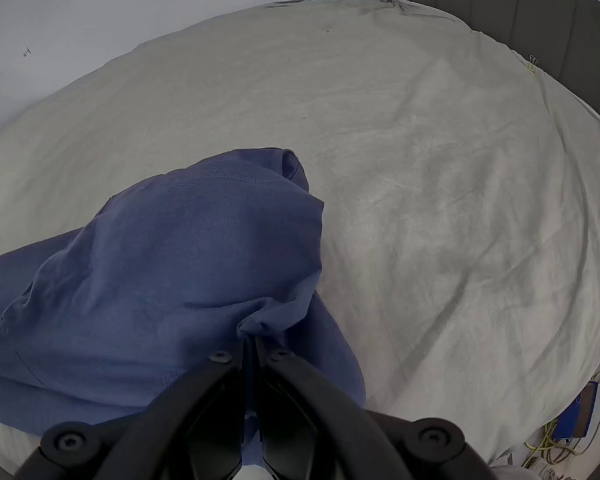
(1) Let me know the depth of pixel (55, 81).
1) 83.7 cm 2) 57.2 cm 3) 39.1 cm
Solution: 2)
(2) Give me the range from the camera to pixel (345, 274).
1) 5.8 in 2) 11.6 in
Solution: 1)
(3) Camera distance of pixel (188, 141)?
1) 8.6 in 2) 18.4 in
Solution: 1)
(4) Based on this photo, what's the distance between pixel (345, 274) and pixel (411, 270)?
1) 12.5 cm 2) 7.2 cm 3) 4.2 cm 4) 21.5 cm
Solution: 3)
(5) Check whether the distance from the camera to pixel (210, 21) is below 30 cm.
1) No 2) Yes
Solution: 1)
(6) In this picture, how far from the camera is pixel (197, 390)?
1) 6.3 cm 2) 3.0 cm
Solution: 1)
